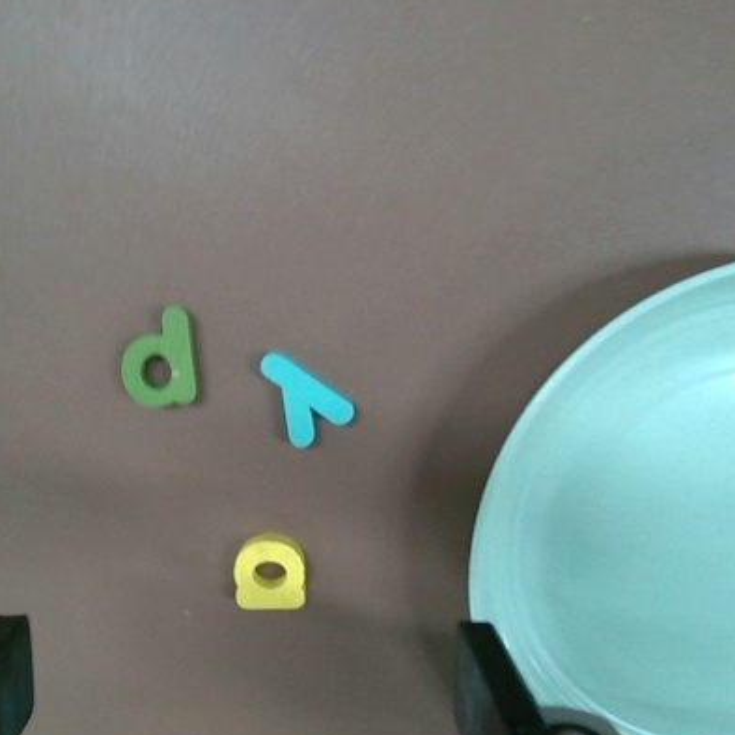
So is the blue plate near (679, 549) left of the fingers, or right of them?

Right.

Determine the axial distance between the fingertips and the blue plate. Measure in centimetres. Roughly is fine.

8 cm.

